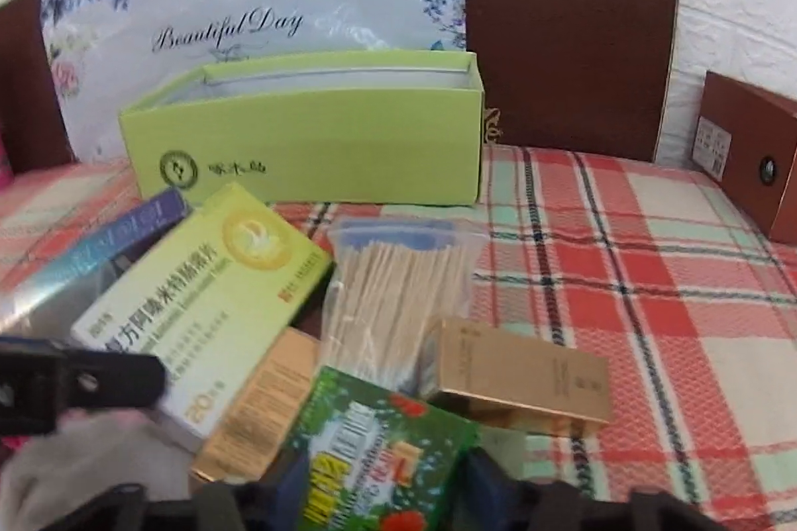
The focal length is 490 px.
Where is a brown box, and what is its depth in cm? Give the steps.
Pixel: (499, 379)
Edge pixels: (505, 427), (528, 337)
Apparent span = √((528 − 505)² + (427 − 337)²) = 93 px
Physical span ≈ 3.7 cm
Depth = focal length × physical span ÷ apparent span = 490 × 3.7 ÷ 93 = 19.5 cm
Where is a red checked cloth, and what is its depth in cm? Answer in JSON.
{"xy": [764, 363], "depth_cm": 22.9}
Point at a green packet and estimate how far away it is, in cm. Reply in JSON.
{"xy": [384, 453], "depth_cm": 13.6}
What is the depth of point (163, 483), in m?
0.175
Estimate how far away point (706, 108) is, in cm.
39.3
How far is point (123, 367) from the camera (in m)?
0.119
